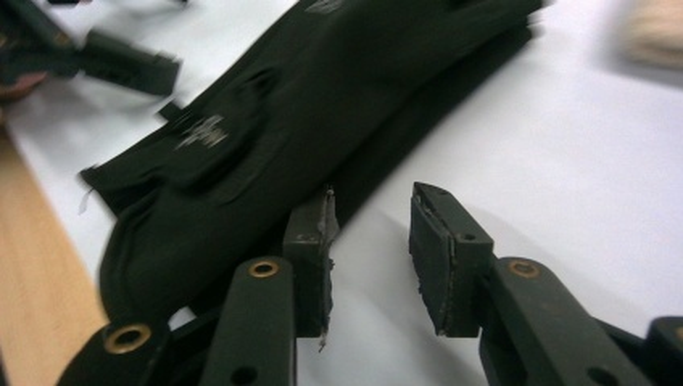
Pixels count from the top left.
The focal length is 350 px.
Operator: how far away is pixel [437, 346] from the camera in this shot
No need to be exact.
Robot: 10 centimeters
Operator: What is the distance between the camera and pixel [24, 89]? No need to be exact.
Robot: 21 centimeters
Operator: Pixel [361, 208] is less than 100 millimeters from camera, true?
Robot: No
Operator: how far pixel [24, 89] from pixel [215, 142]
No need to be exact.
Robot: 19 centimeters
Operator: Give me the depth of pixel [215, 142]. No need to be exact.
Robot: 11 centimeters
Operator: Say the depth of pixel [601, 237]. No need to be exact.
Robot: 11 centimeters
